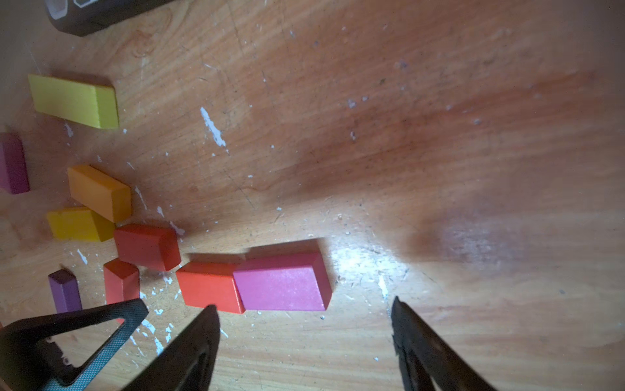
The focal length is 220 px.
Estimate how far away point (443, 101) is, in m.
0.10
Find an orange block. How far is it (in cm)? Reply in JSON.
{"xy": [205, 280], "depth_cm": 16.1}
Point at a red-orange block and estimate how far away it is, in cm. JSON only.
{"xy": [146, 245], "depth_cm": 17.8}
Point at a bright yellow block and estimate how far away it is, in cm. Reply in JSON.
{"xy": [75, 101], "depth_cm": 17.0}
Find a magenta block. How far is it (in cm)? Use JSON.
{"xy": [285, 282], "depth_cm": 13.3}
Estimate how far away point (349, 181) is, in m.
0.12
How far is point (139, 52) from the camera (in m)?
0.16
